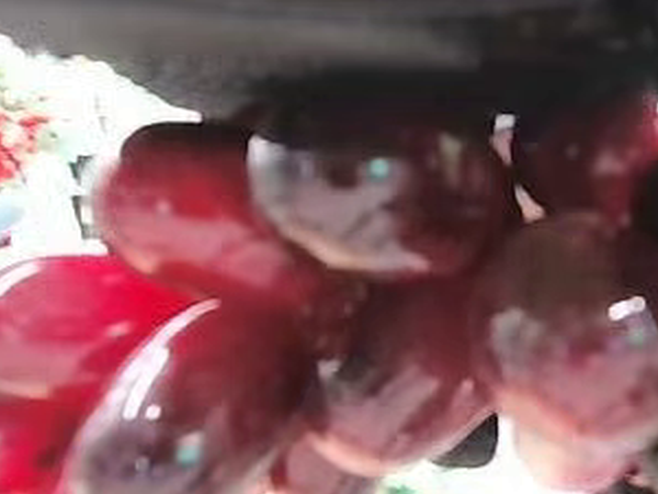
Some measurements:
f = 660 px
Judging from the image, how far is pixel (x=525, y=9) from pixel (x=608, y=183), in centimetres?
2.3 cm

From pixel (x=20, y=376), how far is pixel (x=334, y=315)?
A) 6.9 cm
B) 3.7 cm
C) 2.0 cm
B

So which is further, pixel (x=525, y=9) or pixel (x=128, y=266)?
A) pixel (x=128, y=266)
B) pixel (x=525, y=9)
A

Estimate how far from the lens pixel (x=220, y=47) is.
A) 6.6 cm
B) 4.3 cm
A

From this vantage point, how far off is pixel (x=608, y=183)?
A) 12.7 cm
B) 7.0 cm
B

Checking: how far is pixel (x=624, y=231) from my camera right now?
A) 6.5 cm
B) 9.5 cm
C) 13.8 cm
A

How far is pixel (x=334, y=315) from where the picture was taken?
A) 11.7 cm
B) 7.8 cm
B

